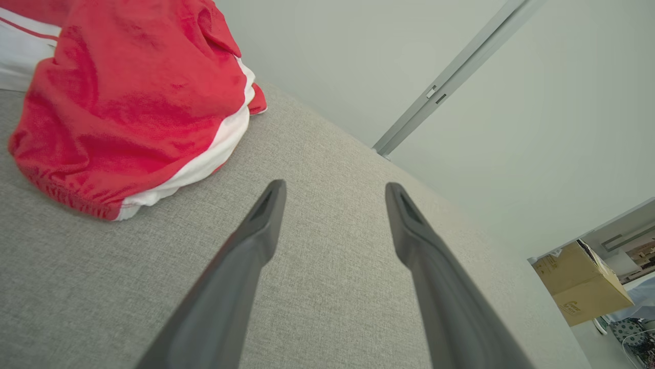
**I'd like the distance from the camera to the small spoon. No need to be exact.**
Small spoon not visible

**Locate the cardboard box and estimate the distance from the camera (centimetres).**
(581, 285), 91 cm

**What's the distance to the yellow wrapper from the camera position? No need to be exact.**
Not in this picture

